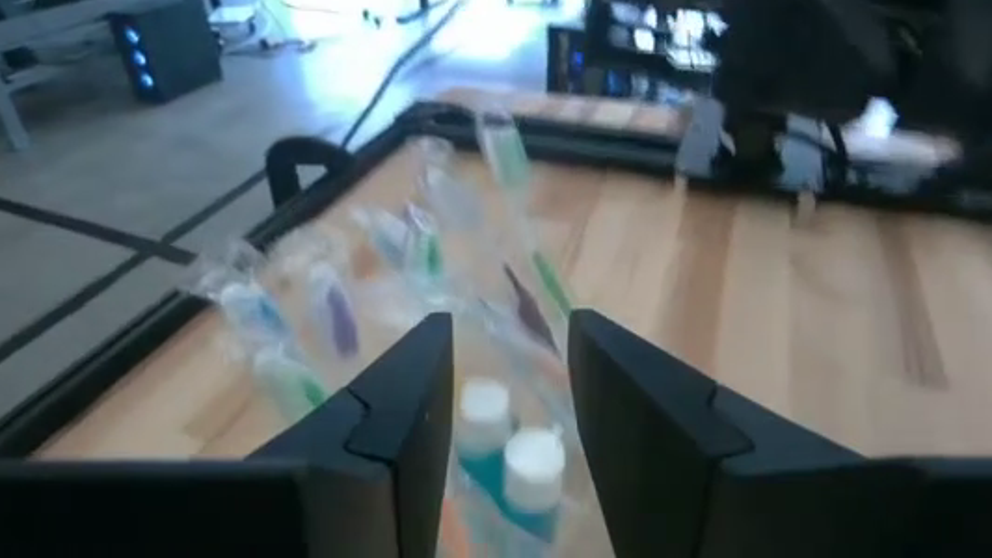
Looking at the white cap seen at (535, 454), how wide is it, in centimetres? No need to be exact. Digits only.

2

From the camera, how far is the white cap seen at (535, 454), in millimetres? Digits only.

227

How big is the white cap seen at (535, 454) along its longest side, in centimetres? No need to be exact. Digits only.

3

